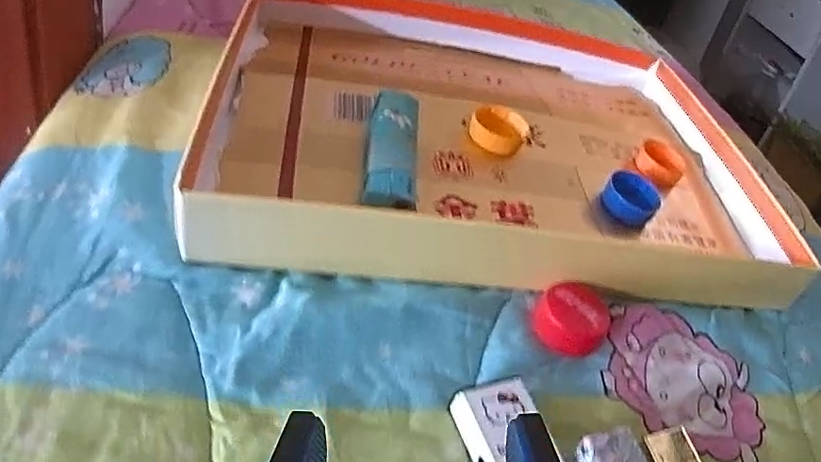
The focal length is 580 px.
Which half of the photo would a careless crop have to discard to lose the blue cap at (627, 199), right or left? right
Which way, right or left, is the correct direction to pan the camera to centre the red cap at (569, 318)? right
